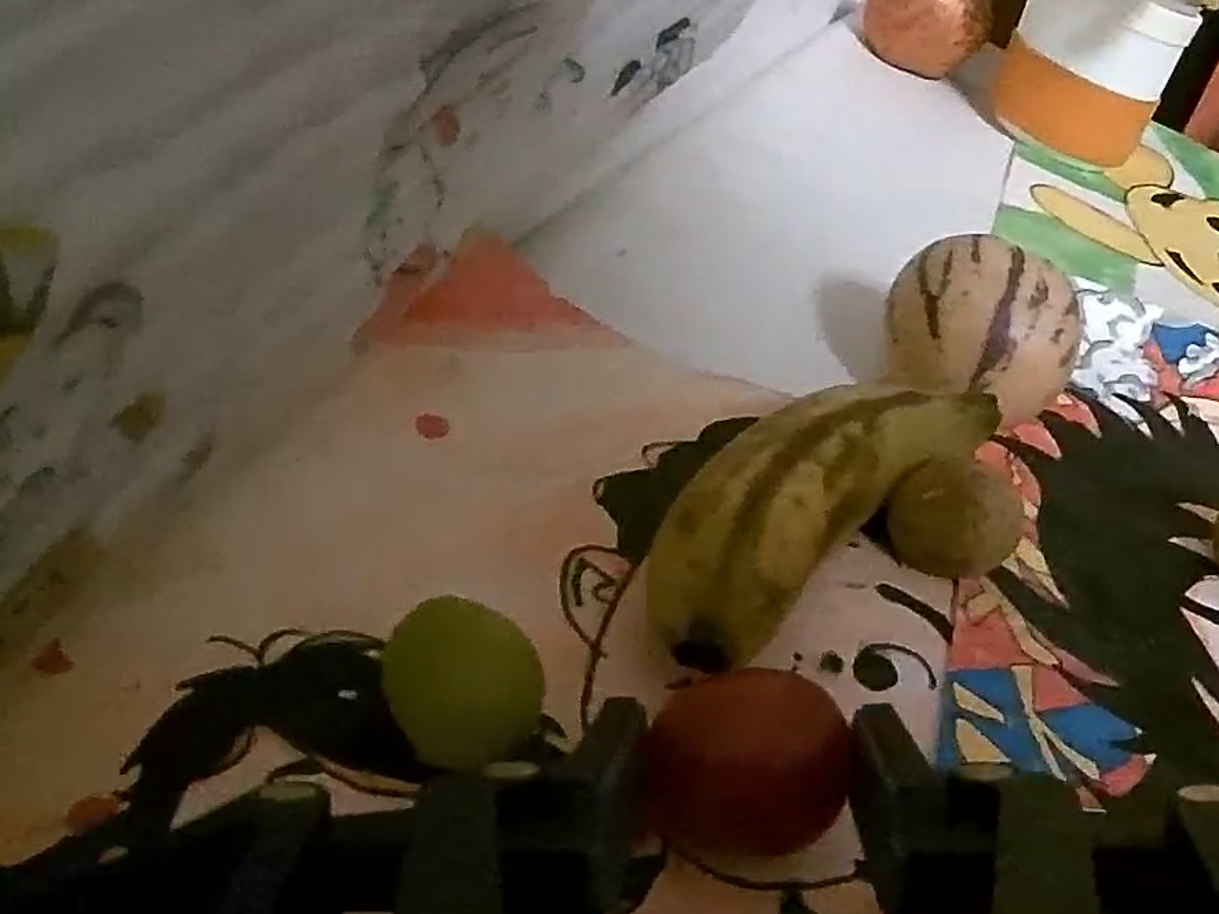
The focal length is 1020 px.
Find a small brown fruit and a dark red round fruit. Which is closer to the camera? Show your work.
Small brown fruit: pixel (954, 515), depth ≈ 21.5 cm
Dark red round fruit: pixel (747, 777), depth ≈ 14.3 cm
Comparison: 14.3 < 21.5
Answer: dark red round fruit
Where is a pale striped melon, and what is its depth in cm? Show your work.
Location: (985, 322)
Edge pixels: (890, 290), (1076, 359)
Size in the image = √((1076 − 890)² + (359 − 290)²) = 198 px
True size ≈ 5.0 cm
Distance = focal length × true size / size in the image = 1020 × 5.0 / 198 = 25.8 cm
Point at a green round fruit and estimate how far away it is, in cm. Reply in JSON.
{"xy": [462, 680], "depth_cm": 15.2}
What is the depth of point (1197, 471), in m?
0.293
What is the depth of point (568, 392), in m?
0.233
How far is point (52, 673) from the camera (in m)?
0.136
